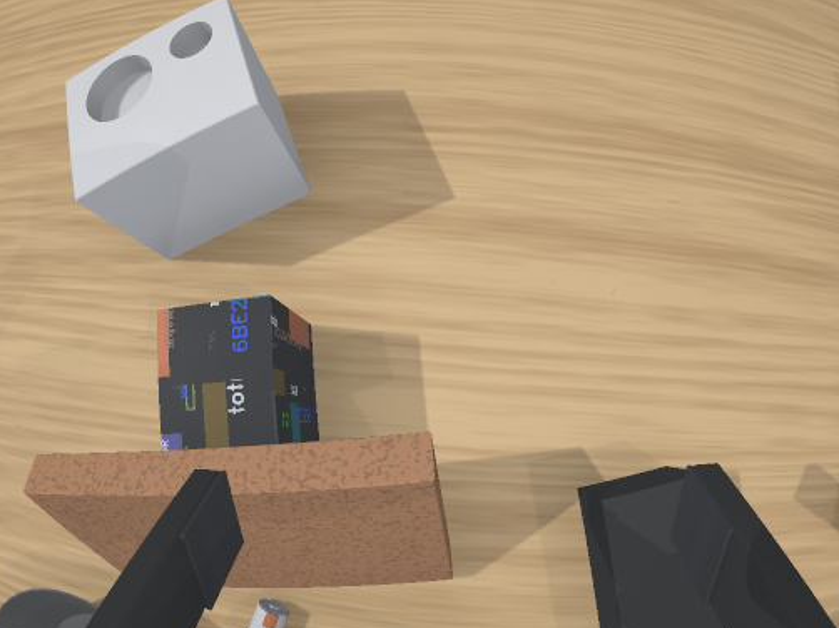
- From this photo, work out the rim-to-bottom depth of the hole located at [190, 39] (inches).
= 0.5
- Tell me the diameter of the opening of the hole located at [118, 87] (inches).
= 1.2
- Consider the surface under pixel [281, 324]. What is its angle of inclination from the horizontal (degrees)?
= 90
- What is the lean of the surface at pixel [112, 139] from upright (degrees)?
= 90
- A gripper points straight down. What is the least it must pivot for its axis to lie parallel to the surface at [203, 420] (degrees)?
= 90
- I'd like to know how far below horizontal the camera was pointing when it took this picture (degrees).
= 78
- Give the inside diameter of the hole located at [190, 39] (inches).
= 0.7
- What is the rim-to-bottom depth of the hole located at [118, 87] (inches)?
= 0.5
